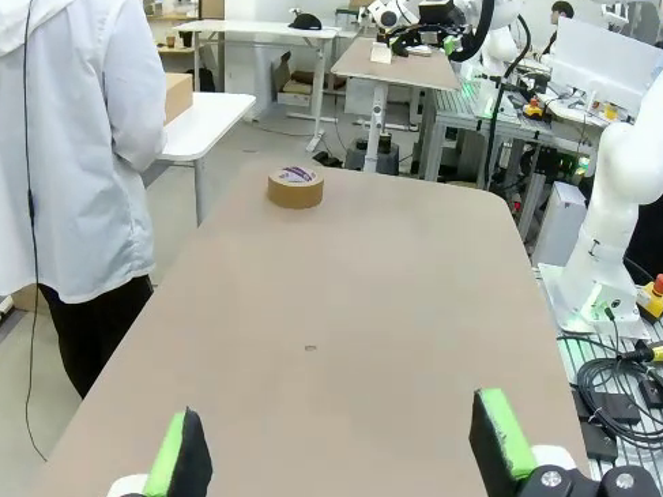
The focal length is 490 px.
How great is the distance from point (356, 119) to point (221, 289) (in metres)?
3.876

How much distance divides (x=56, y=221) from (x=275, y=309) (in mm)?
444

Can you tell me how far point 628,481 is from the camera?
3.23 inches

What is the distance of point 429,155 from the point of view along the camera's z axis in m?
2.462

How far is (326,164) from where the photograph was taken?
339.7cm

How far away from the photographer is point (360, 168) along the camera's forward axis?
2712mm

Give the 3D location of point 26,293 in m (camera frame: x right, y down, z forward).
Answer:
(-1.261, 0.177, 1.768)

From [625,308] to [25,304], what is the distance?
83.84 inches

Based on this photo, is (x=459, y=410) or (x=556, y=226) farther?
(x=556, y=226)

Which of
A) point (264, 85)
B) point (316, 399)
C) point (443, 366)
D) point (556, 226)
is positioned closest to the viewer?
point (316, 399)

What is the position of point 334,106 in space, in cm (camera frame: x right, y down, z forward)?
(3.5, -135.4, 459.4)

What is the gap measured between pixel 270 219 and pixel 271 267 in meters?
0.152

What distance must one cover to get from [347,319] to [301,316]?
0.064 meters

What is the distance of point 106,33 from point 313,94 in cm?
362.1

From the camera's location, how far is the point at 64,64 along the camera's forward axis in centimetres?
68.3

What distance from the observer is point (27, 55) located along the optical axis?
651mm

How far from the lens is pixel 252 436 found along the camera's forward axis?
0.497m

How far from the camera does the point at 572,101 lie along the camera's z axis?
2296 mm

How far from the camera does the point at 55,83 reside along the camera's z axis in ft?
2.277

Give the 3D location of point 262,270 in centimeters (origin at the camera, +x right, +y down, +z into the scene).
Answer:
(-10.7, 3.3, 75.8)

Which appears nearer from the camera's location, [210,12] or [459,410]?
[459,410]

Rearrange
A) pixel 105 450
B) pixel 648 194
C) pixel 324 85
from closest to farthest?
pixel 105 450 → pixel 648 194 → pixel 324 85

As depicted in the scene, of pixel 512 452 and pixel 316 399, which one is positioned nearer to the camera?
pixel 512 452
